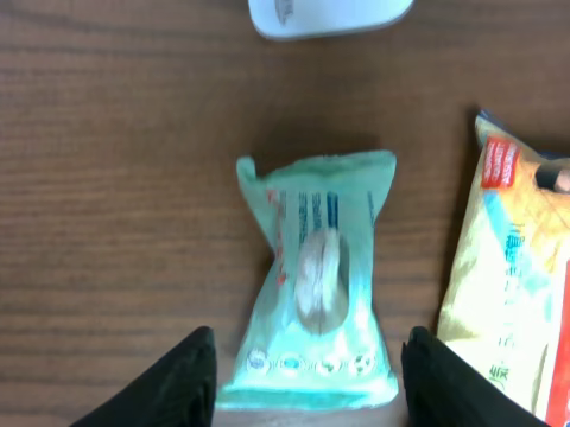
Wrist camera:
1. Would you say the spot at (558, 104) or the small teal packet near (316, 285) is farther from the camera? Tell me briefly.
The spot at (558, 104), it's more distant.
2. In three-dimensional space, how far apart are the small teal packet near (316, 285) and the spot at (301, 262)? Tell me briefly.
roughly 1.1 cm
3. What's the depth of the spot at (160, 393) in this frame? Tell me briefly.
The camera is 6.8 cm from the spot at (160, 393).
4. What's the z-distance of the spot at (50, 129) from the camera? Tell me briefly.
About 21.3 cm.
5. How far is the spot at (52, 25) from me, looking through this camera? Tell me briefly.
Somewhere near 22.1 cm.
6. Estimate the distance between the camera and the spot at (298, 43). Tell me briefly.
It's roughly 21.8 cm from the lens.
